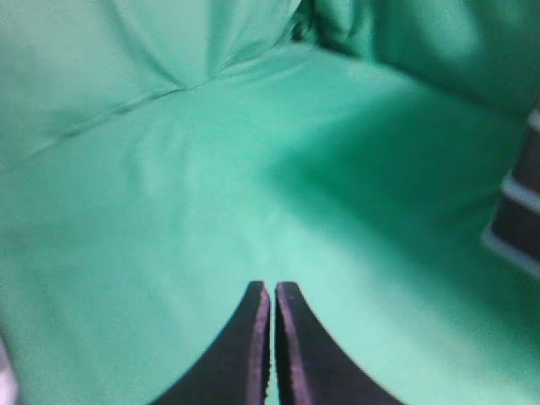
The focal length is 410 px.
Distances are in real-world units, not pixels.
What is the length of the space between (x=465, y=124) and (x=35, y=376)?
699 millimetres

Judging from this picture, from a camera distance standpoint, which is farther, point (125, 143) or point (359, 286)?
point (125, 143)

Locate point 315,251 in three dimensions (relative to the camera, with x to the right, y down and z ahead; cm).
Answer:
(5.6, 8.3, 53.6)

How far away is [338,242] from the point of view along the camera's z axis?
543mm

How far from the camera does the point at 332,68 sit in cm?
88.6

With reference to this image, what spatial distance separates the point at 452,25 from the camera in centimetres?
72.5

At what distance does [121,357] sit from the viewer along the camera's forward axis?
0.452 metres

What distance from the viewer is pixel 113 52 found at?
742 millimetres

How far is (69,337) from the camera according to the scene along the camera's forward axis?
47.6 cm

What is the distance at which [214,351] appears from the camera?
0.080m

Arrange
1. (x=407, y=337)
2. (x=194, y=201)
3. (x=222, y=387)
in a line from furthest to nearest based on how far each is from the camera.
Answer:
1. (x=194, y=201)
2. (x=407, y=337)
3. (x=222, y=387)

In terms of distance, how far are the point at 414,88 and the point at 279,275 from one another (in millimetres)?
485

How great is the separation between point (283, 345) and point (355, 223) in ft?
1.606

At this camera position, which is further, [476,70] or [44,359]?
[476,70]

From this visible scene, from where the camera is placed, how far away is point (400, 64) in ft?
2.807

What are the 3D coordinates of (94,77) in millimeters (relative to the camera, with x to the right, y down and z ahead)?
(-317, -197, 747)

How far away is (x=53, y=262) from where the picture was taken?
1.845ft

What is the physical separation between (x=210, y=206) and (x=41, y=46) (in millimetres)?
377

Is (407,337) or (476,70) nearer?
(407,337)

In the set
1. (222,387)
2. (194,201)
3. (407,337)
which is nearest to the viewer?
(222,387)

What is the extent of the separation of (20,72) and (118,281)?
39.2 cm

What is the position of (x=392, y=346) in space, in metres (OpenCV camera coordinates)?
(0.127, 0.168, 0.439)

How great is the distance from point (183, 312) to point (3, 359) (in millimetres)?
202
